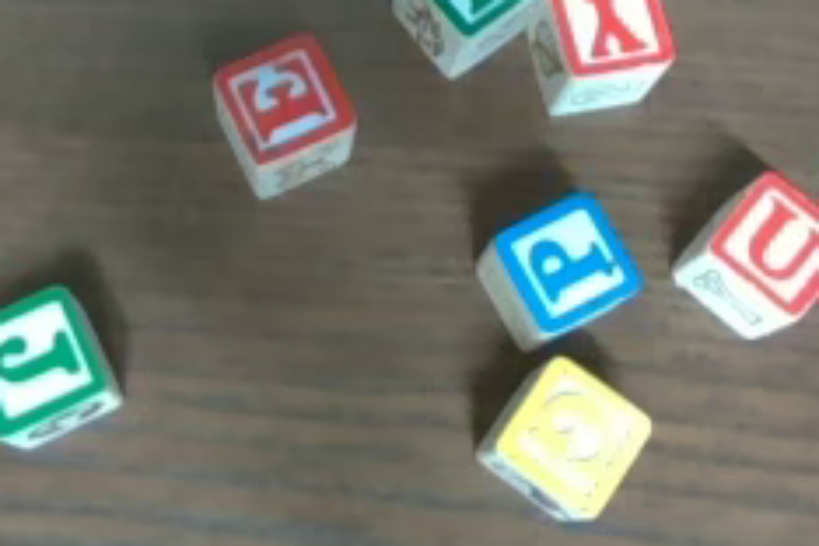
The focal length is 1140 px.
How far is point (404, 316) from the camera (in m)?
0.321
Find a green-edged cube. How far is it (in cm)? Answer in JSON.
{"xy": [47, 386], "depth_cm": 28.2}
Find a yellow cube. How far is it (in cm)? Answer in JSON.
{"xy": [568, 439], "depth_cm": 28.3}
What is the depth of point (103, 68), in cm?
33.8
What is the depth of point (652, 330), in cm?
32.3
